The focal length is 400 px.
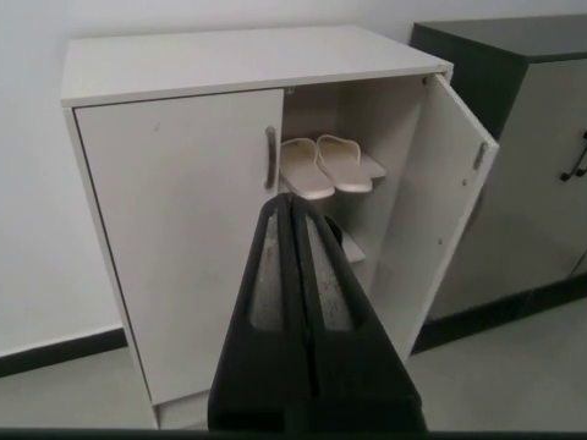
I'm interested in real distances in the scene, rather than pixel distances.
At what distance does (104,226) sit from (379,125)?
0.45m

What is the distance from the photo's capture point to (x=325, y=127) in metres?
0.79

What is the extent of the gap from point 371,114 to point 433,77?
166 mm

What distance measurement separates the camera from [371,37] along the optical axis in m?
0.61

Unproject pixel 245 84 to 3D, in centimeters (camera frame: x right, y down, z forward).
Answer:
(-5.0, -13.9, 41.2)

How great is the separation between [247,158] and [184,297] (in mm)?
224

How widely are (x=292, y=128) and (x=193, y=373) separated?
0.47 meters

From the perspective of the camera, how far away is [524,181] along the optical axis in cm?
72.9

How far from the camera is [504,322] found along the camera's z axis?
1125 millimetres

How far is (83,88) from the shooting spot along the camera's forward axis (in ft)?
1.21

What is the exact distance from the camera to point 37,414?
0.78 m

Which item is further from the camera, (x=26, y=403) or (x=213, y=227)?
(x=26, y=403)

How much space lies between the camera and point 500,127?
0.63 meters

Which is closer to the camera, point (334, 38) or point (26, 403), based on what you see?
point (334, 38)

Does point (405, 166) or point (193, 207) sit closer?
point (193, 207)

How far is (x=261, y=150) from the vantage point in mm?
469

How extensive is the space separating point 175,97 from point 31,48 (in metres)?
0.30

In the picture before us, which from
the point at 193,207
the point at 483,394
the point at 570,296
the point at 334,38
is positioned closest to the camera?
the point at 193,207

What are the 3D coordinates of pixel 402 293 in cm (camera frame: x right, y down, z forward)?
(18.3, 12.5, 70.2)

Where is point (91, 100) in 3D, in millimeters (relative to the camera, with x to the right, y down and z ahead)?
(-186, -110, 356)

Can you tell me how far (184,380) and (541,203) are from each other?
2.384ft

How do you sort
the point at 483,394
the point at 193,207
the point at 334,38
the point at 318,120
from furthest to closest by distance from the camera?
the point at 483,394 → the point at 318,120 → the point at 334,38 → the point at 193,207

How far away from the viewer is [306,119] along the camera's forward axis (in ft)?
2.52
